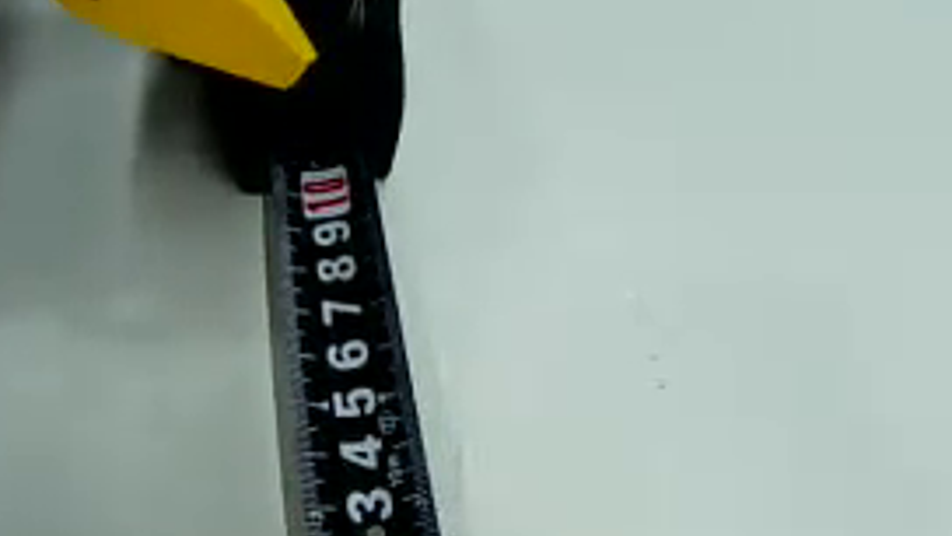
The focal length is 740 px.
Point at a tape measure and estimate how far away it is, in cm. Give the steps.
Location: (355, 460)
Endpoints: (285, 431), (415, 406)
Size in pixels = √((415 − 285)² + (431 − 406)²) = 132 px
Actual size ≈ 2.4 cm
Distance = focal length × actual size ÷ size in pixels = 740 × 2.4 ÷ 132 = 13.5 cm
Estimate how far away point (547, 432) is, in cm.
14.4
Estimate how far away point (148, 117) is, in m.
0.192
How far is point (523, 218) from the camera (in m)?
0.171
